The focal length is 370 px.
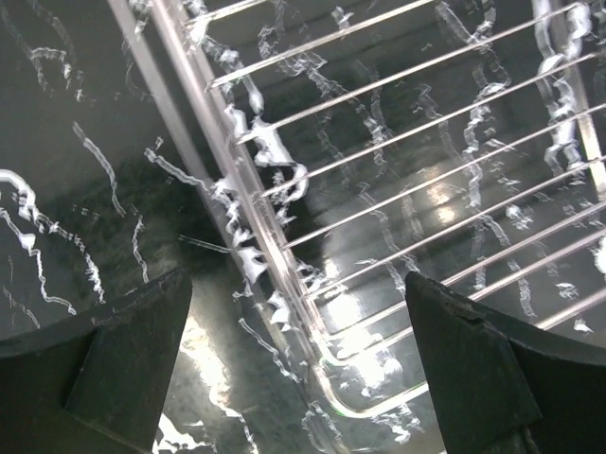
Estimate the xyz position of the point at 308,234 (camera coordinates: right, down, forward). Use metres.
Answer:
(0.002, 0.002, 0.222)

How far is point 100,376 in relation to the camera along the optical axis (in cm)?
8.1

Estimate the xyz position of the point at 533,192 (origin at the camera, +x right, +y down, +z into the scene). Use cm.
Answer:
(15.4, -2.6, 24.6)

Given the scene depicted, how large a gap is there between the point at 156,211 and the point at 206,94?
2.79 inches

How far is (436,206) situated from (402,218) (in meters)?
0.023

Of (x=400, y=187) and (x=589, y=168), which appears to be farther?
(x=589, y=168)

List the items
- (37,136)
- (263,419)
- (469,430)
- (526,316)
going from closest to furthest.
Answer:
(469,430) → (37,136) → (263,419) → (526,316)

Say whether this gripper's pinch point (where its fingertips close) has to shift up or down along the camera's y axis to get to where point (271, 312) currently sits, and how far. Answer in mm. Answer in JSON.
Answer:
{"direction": "down", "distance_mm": 31}

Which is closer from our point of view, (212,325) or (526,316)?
(212,325)

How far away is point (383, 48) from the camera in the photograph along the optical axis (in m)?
0.217

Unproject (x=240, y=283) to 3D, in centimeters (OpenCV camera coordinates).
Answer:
(-3.8, 3.1, 21.9)

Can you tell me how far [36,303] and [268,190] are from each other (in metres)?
0.142

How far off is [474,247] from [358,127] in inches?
4.36

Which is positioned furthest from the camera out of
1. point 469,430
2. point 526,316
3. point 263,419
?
point 526,316

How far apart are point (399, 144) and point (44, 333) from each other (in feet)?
0.657

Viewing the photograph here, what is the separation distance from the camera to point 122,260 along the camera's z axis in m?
0.206

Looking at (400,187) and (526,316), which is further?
(526,316)

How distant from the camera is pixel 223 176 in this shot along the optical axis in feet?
0.689

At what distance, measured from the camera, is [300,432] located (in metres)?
0.236

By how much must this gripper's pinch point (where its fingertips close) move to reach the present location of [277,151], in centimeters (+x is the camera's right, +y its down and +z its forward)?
(-1.3, -6.5, 6.5)

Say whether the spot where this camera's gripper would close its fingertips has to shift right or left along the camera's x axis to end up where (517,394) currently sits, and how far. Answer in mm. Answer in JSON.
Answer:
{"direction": "right", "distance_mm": 45}

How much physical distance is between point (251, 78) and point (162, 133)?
0.192ft

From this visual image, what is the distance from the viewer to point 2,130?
0.619 feet

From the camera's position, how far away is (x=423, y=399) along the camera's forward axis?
0.817ft

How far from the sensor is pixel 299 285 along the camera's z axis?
0.225 m

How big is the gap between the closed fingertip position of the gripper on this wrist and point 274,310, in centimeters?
8.2

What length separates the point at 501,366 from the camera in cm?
8.0
